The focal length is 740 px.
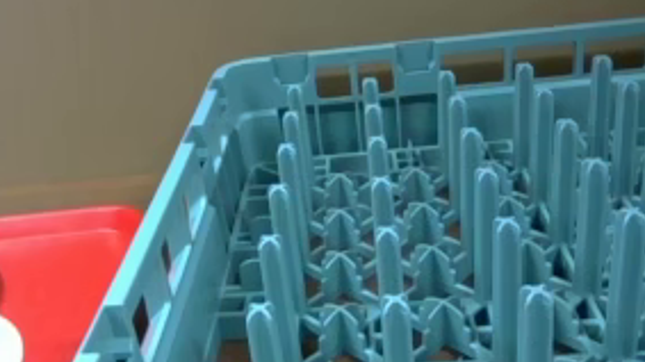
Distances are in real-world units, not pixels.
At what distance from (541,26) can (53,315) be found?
41.3 cm

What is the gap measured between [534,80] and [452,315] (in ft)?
0.846

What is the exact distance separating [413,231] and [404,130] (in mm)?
141

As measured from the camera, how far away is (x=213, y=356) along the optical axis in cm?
39.2

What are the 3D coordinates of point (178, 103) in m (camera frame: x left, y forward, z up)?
(0.120, 0.613, 0.065)

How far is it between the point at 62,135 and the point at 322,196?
252 mm

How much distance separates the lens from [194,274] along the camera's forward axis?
0.383 metres

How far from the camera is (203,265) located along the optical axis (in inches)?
16.13

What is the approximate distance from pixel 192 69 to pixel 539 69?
0.893 feet

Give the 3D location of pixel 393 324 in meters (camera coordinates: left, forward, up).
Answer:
(-0.032, 0.343, -0.066)

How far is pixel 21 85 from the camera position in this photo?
60.9 centimetres

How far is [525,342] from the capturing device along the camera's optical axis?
28.7 cm

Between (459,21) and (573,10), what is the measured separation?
0.086 metres

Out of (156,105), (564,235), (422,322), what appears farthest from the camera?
(156,105)

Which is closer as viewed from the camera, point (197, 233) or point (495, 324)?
point (495, 324)

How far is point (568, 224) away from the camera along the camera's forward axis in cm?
44.0

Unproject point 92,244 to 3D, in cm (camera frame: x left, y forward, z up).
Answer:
(16.7, 52.9, -4.6)

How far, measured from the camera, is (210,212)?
1.420 ft

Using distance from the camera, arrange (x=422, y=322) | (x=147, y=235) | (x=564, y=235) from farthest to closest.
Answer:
(x=564, y=235) → (x=422, y=322) → (x=147, y=235)

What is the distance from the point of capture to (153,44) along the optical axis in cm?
59.2

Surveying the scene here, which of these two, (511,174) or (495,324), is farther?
(511,174)

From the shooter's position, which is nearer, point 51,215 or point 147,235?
point 147,235

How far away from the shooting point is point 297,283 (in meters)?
0.396
